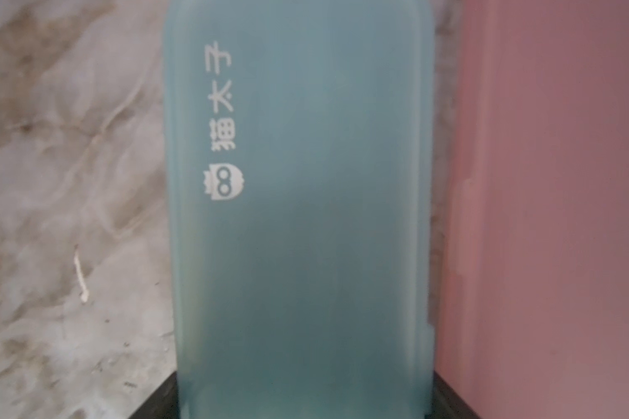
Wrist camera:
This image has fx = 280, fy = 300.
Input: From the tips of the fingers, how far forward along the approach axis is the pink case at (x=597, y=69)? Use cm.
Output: About 3.7cm, forward only.
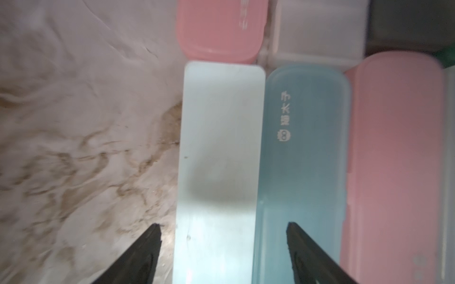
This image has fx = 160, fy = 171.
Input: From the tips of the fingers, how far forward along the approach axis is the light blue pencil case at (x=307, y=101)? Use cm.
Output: About 7.0cm, forward only.
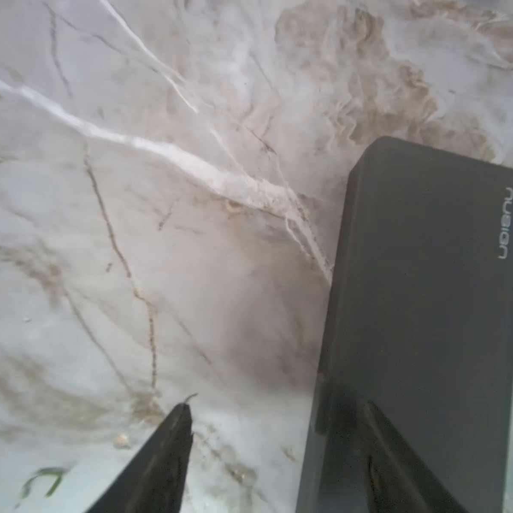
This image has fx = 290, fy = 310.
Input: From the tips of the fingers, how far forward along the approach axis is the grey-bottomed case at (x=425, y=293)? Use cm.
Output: About 2.5cm, forward only.
